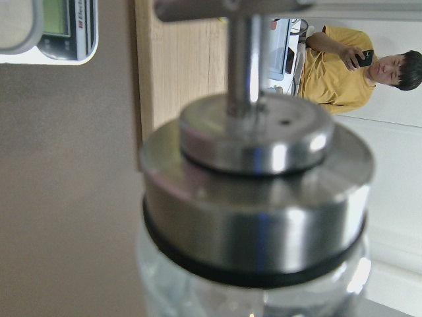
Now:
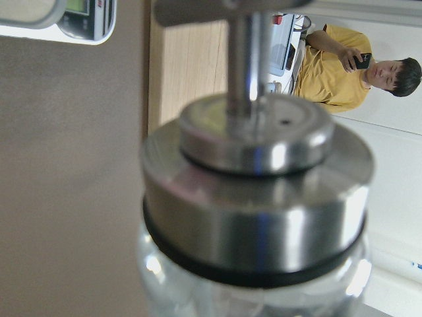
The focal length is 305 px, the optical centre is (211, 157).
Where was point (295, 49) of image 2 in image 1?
[294, 53]
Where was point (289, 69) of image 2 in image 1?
[289, 72]
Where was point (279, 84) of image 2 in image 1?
[281, 88]
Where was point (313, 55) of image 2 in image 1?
[314, 57]
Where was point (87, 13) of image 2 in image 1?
[68, 35]
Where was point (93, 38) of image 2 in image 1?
[76, 58]
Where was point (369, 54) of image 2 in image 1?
[371, 51]
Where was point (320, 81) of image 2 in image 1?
[324, 82]
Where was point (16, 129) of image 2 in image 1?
[6, 151]
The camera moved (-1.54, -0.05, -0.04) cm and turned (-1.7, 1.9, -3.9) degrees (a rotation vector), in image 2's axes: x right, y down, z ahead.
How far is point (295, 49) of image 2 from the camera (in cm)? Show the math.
Match in image 1: (294, 53)
Lens distortion: small
Without the rotation = (294, 53) rotated by (1.7, -1.9, 3.9) degrees = (291, 49)
Shift in x = 291 − 295 = -4 px, too small to triangulate
Depth ≈ 109.1 cm
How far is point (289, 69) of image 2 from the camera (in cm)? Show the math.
Match in image 1: (289, 72)
Lens distortion: small
Without the rotation = (289, 72) rotated by (1.7, -1.9, 3.9) degrees = (285, 68)
Shift in x = 285 − 289 = -4 px, too small to triangulate
Depth ≈ 110.6 cm
